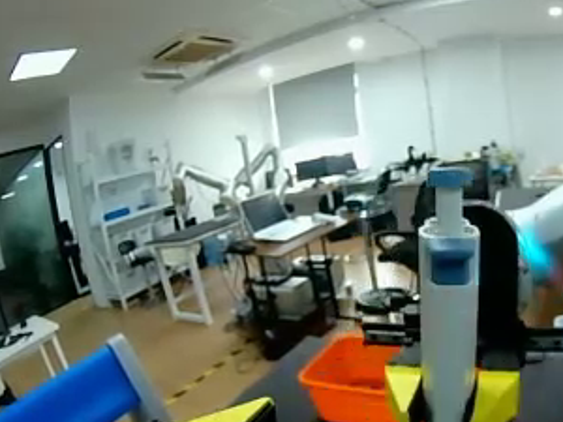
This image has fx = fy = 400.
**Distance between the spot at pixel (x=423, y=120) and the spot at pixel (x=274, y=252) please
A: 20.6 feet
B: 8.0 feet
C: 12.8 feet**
C

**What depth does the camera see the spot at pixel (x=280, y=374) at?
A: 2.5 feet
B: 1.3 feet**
A

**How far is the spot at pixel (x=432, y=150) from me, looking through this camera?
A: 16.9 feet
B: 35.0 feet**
A

